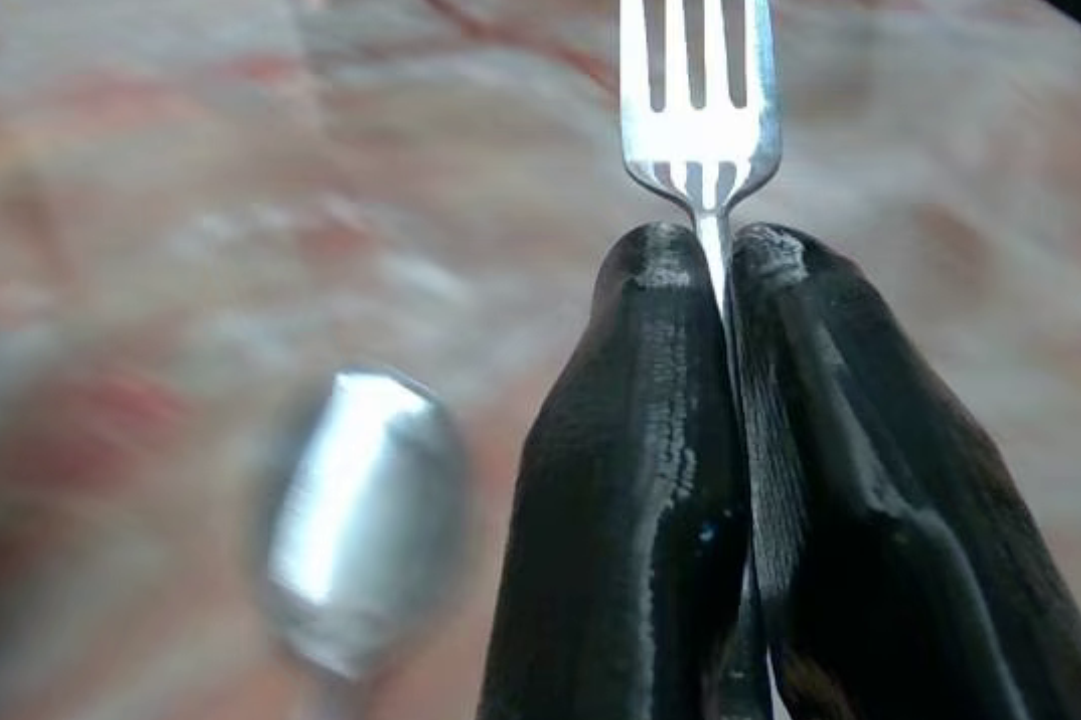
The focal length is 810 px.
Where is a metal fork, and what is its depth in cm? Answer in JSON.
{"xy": [703, 157], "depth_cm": 11.7}
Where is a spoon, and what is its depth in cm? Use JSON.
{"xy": [369, 509], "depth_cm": 15.2}
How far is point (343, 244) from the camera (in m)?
0.301
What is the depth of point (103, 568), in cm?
17.1
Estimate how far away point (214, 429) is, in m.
0.209
